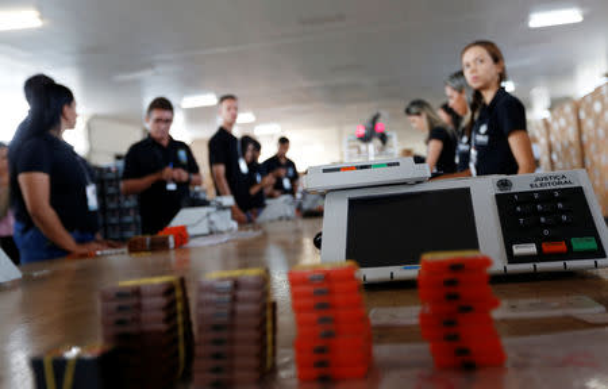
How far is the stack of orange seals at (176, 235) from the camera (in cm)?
170.7
